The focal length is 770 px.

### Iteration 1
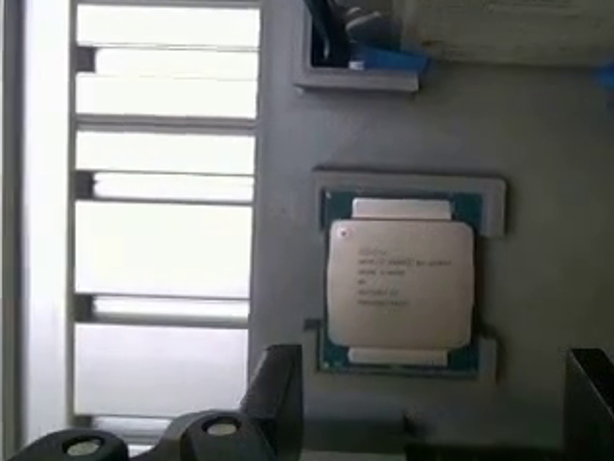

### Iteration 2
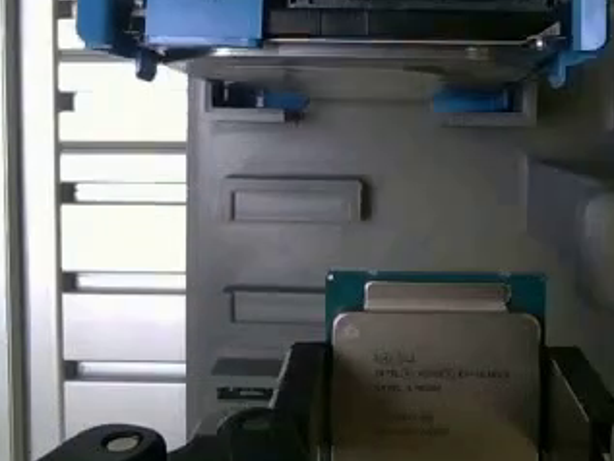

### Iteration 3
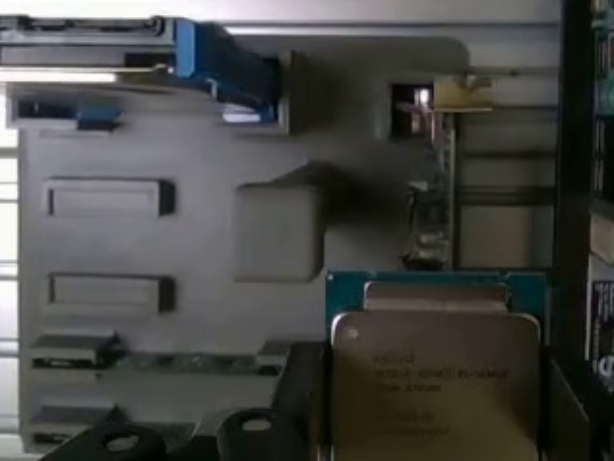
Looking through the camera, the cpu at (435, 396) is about 5.5 inches away.
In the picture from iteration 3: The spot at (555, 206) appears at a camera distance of 13.9 inches.
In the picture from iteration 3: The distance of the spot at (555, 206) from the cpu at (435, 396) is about 9.3 inches.
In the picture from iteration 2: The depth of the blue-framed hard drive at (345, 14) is 6.6 inches.
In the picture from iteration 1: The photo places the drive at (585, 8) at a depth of 5.1 inches.
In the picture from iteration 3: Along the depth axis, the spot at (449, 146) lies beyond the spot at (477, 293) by 5.5 inches.
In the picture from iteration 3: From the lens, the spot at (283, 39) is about 14.4 inches away.
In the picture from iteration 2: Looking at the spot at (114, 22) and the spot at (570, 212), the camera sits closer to the spot at (114, 22).
